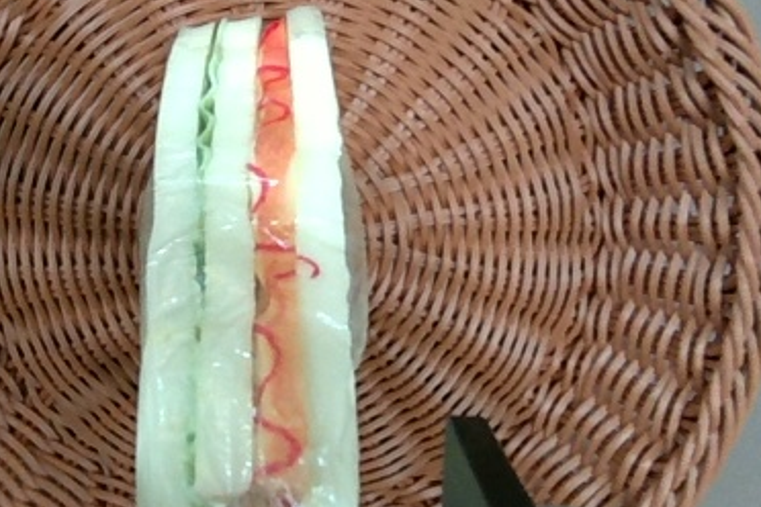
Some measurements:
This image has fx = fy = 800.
From the wrist cam's point of view, where is the sandwich at (244, 289) relative to the gripper's aim, horizontally and vertically? Answer: Right: 0.5 centimetres; up: 2.1 centimetres
Is the basket at (577, 187) left or right of the robot hand? Answer: Right
Teleop question: on the wrist feed, do I drive up or down to aim at the basket at (577, 187)? Answer: Up
